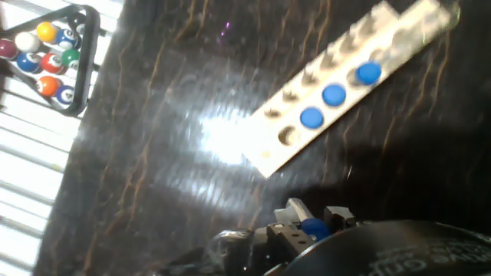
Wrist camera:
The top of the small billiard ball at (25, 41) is twenty-three millimetres above the table.
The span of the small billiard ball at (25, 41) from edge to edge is thirty millimetres.
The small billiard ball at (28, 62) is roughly twenty-six millimetres across.
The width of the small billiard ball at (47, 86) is twenty-three millimetres.
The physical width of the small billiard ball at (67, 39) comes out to twenty-seven millimetres.
